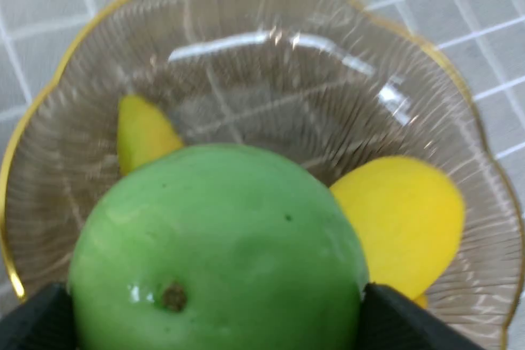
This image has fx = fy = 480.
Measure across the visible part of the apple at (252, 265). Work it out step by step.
Real size ≈ 6.6 cm
Edge pixels: (70, 265), (365, 265)
Apparent size = 365 - 70 = 295 px
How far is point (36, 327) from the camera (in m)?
0.094
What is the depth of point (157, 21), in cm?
23.6
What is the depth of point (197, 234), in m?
0.092
